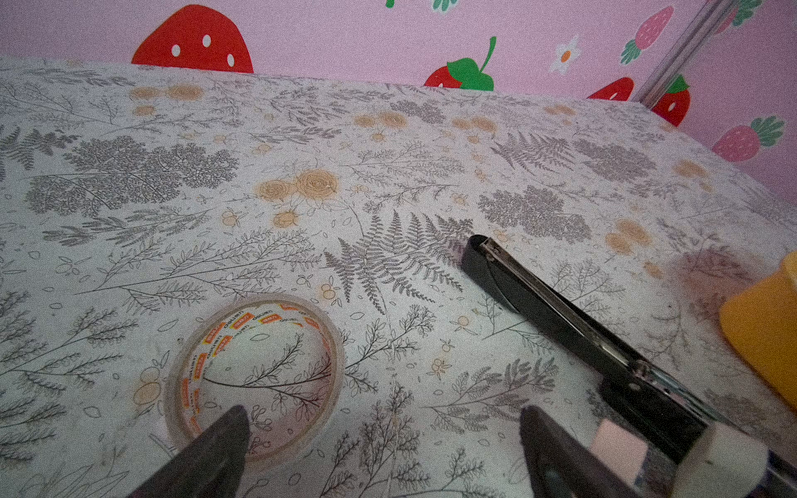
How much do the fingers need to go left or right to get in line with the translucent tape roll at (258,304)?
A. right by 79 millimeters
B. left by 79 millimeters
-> B
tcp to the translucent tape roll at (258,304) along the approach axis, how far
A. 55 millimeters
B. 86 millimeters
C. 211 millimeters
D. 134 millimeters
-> B
